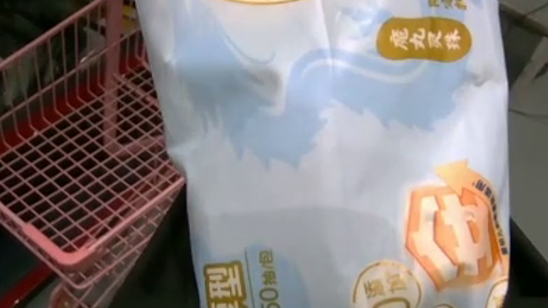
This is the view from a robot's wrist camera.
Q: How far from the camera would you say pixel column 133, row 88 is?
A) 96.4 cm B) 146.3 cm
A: A
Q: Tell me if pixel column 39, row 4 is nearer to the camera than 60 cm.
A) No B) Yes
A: A
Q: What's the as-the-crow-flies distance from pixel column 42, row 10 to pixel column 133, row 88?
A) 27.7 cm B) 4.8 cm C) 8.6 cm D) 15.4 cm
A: A
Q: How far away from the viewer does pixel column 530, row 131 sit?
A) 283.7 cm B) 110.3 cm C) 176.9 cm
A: C
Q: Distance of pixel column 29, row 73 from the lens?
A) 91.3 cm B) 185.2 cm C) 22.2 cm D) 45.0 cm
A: A
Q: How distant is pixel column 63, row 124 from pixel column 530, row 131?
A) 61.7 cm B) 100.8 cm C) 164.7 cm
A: C
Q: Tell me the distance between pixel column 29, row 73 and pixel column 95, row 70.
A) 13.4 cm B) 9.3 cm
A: A
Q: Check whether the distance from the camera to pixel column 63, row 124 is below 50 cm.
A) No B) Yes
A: A
